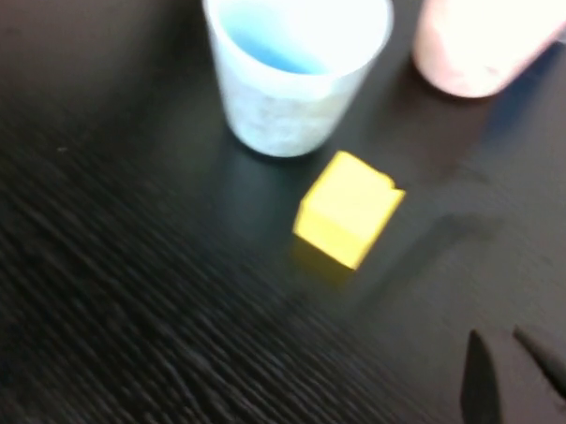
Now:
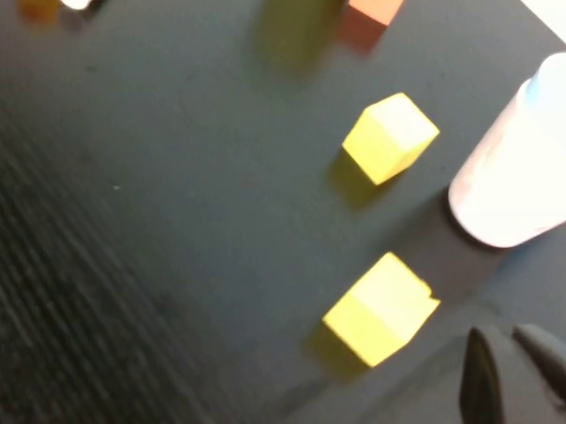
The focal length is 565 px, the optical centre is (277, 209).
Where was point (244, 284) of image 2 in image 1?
[208, 215]
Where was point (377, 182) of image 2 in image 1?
hidden
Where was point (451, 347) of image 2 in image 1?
[435, 229]
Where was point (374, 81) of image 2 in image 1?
out of view
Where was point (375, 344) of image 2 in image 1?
[343, 249]
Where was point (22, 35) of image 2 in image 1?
out of view
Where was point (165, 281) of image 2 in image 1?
[127, 231]
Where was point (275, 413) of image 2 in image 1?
[257, 332]
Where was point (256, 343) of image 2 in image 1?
[228, 270]
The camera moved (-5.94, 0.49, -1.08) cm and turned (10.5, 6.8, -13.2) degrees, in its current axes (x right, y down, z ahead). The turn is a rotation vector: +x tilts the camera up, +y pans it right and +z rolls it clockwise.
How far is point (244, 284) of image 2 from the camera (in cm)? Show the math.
Match in image 1: (208, 215)
Lens distortion: small
Corrected for the turn = (208, 215) rotated by (-10.5, -6.8, 13.2) degrees = (126, 296)
Parallax in x = 126 - 244 = -118 px
Pixels from centre = 126 - 277 = -151 px
Depth = (focal length * move right - pixels from centre * move ahead) / parallax = (565 * (-5.94) - (-151) * (-1.08)) / (-118) = (-3356.1 - 163.08) / (-118) = -3519.18 / (-118) = 29.8 cm
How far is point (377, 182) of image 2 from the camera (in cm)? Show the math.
Match in image 1: hidden, so can't triangulate
Depth by eye ~ 36.7 cm
